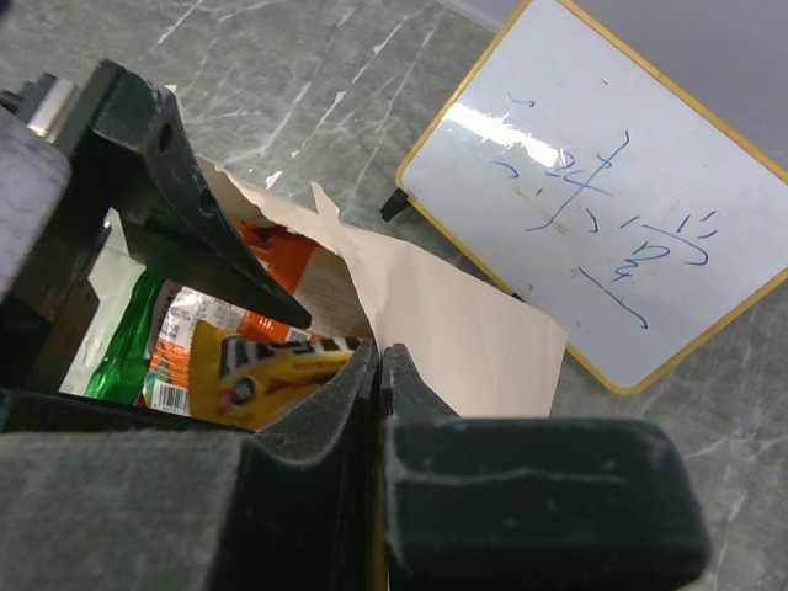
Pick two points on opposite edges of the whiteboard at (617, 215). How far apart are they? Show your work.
Actual size ≈ 29.5 cm
Edges: (460, 89), (737, 312)
Apparent size = √((737 − 460)² + (312 − 89)²) = 356 px
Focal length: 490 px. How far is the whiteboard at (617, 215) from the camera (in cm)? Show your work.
Depth = focal length × actual size ÷ apparent size = 490 × 29.5 ÷ 356 = 40.6 cm
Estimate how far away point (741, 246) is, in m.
0.370
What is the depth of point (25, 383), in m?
0.132
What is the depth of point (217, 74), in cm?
54.9
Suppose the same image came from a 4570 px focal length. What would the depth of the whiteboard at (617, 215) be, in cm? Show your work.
Depth = focal length × actual size ÷ apparent size = 4570 × 29.5 ÷ 356 = 378.7 cm
